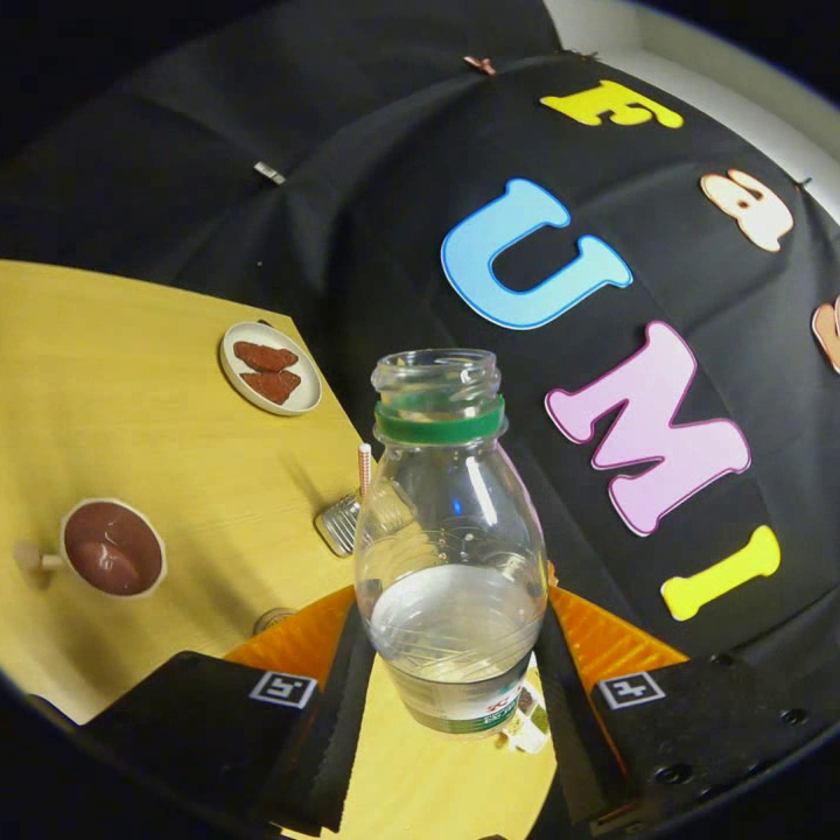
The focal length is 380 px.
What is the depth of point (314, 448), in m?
0.605
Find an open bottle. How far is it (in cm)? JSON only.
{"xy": [449, 548], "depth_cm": 9.1}
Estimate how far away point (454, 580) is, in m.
0.092
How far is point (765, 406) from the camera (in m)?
0.565
